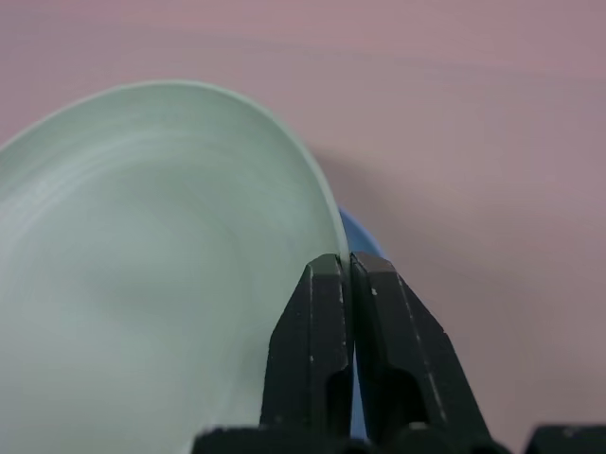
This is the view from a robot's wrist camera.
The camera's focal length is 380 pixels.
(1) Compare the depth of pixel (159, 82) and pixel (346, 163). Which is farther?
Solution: Pixel (346, 163).
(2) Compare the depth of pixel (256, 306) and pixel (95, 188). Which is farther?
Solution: Pixel (95, 188).
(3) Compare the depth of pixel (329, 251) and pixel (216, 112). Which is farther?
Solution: Pixel (216, 112).
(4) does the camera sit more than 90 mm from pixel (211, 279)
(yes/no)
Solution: Yes.
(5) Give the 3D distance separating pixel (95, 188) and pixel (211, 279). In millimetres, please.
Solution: Approx. 75 mm.
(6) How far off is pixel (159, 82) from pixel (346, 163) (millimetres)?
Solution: Approx. 129 mm.
